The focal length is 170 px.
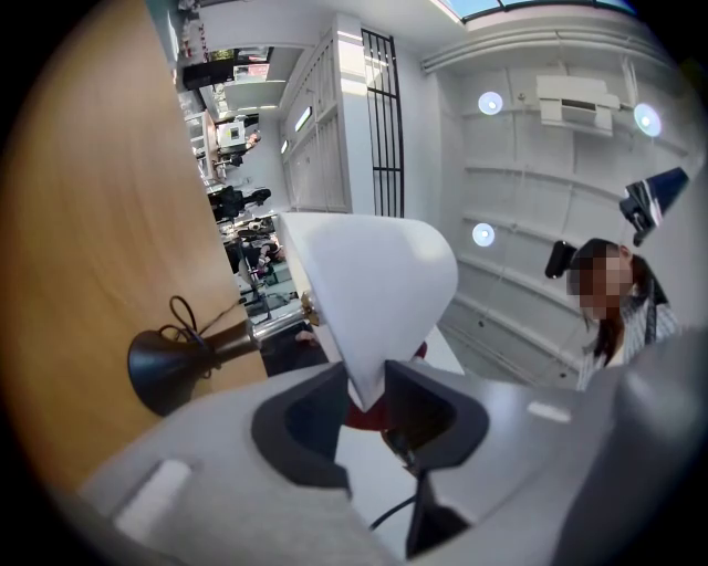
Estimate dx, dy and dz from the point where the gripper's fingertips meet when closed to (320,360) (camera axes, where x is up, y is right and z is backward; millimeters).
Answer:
(-570, -310, -1108)

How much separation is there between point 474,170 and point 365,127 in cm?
304.0

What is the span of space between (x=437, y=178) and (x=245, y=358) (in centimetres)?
457.8

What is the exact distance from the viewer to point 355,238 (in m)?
0.109

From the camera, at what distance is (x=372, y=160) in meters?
2.408

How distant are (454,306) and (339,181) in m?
4.734

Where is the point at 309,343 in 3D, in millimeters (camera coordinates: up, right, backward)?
(-520, -418, -1325)

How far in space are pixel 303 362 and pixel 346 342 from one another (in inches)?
50.99

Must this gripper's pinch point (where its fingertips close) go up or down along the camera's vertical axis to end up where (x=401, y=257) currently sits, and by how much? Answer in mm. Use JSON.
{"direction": "up", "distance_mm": 72}

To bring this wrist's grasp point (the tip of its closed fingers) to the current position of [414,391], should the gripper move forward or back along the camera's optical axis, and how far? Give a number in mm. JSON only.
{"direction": "back", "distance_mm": 35}

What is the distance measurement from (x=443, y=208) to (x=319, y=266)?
474.3cm

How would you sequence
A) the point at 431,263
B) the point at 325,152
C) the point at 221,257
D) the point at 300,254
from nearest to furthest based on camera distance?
the point at 300,254 < the point at 431,263 < the point at 221,257 < the point at 325,152

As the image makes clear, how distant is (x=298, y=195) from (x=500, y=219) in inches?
225.85

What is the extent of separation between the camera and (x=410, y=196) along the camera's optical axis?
10.566 ft

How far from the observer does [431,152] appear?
9.828 feet

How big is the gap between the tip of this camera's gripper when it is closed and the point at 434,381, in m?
0.050

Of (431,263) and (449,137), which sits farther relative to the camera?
(449,137)

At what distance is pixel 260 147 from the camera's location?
411.3 cm

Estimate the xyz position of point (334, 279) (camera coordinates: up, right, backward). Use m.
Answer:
(0.002, -0.014, -0.094)

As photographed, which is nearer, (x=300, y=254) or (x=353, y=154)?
(x=300, y=254)

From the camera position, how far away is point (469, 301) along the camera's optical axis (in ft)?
14.457

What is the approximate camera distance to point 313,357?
4.003 feet

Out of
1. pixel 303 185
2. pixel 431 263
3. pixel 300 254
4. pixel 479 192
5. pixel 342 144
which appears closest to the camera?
pixel 300 254

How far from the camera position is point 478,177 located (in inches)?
125.34

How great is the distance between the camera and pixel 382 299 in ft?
0.344

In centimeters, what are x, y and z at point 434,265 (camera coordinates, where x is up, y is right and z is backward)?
(1.4, 6.3, -13.2)
